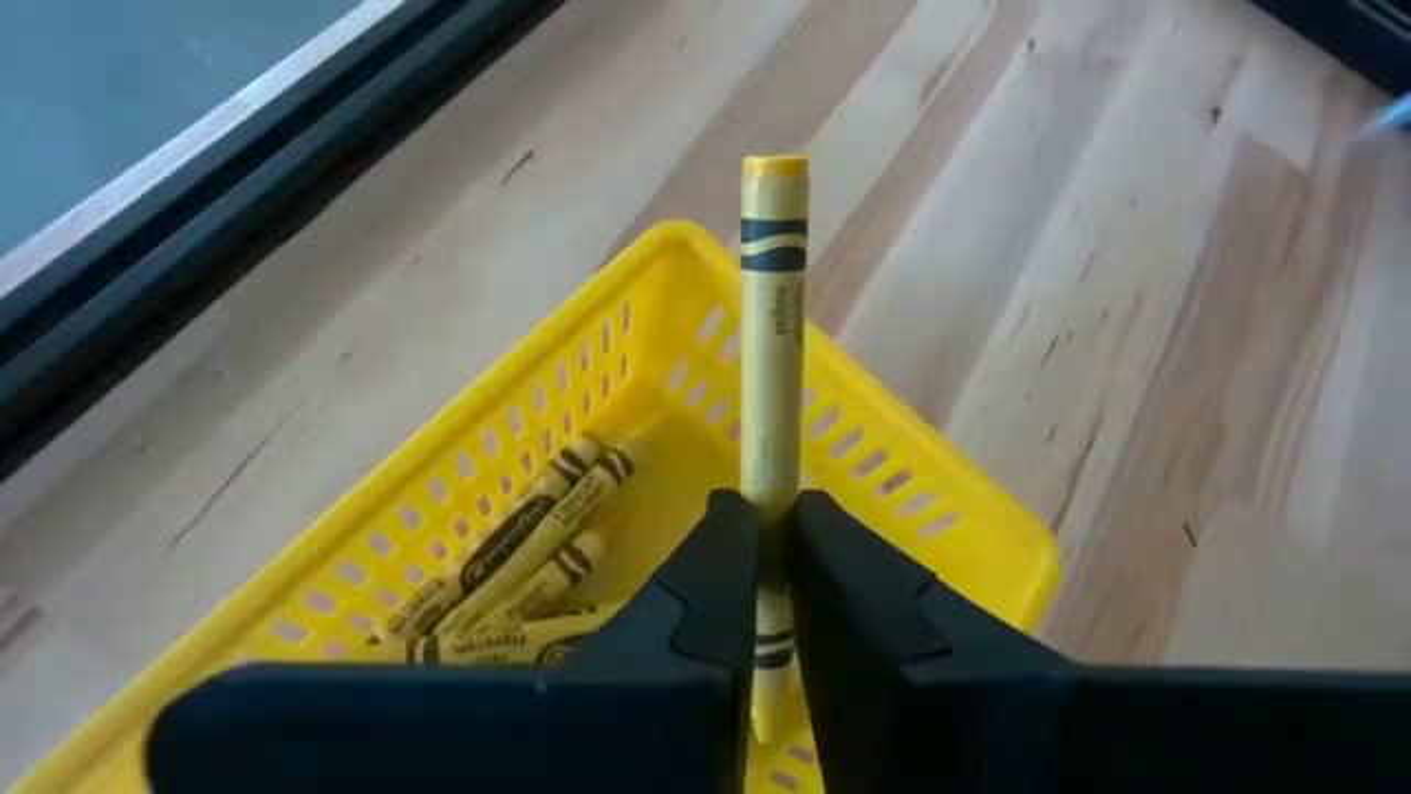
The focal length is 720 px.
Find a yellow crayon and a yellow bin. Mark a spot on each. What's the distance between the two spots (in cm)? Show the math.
Yellow crayon: at (437, 594), depth ≈ 16.0 cm
Yellow bin: at (625, 362), depth ≈ 17.9 cm
Gap in the image plane ≈ 6.7 cm
Depth gap = 17.9 - 16.0 = 1.9 cm
Straight-line distance = √(gap in the image plane² + depth gap²) = √(6.7² + 1.9²) = 7.0 cm
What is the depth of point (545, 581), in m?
0.167
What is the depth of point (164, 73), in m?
0.203
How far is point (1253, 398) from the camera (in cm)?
25.5
